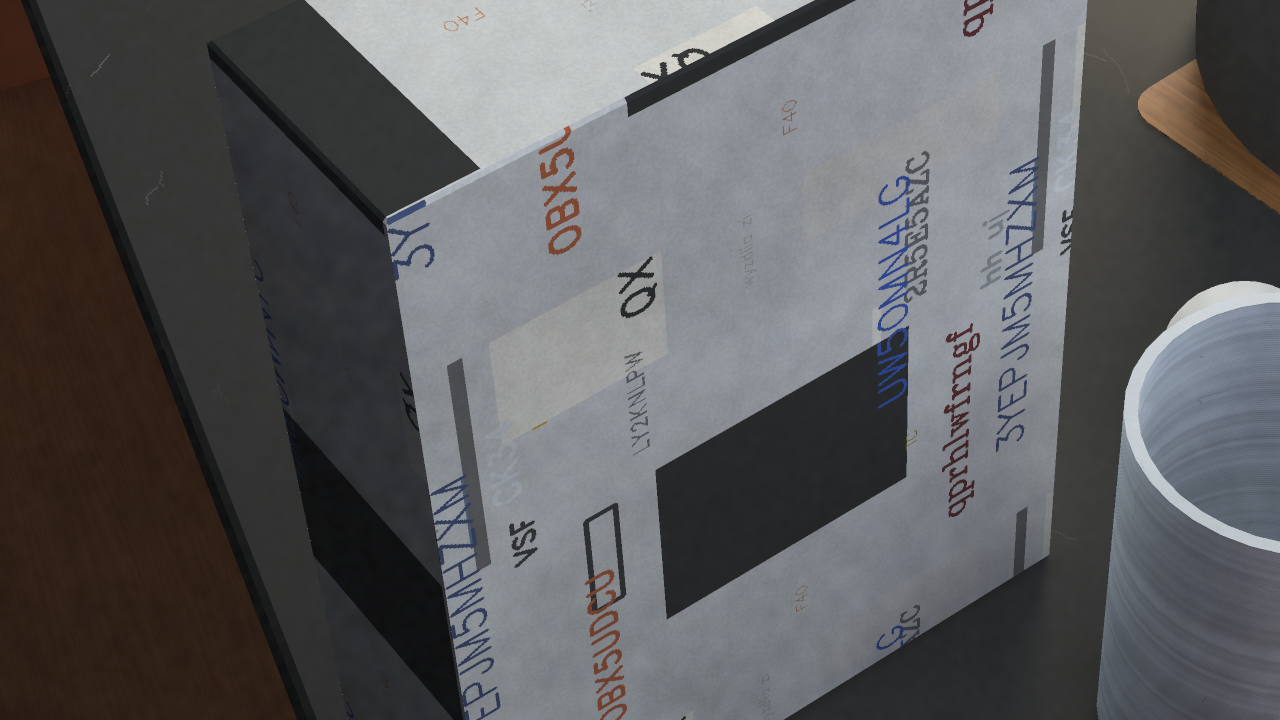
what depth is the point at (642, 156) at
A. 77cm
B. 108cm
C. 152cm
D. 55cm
D

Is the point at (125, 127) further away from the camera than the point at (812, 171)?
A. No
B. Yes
B

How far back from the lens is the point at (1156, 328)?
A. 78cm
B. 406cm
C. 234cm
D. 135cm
A

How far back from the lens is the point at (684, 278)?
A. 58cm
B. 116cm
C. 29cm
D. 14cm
A

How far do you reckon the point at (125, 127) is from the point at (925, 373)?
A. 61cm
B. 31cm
B

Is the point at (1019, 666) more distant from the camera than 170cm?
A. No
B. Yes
A

